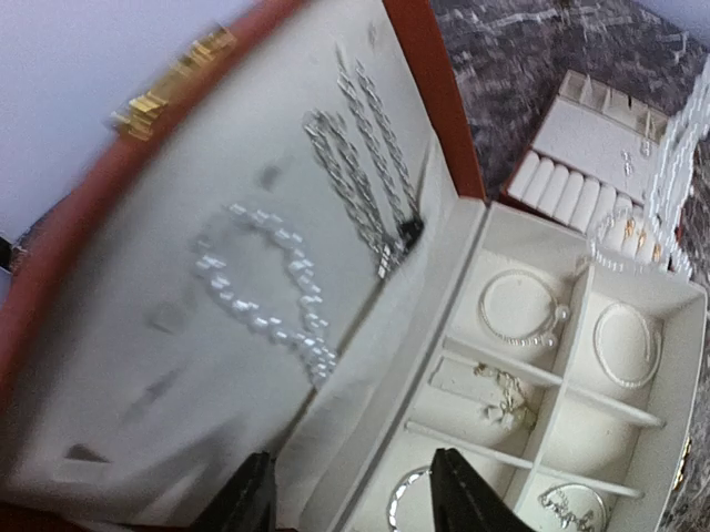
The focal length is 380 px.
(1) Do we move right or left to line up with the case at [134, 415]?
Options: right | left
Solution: left
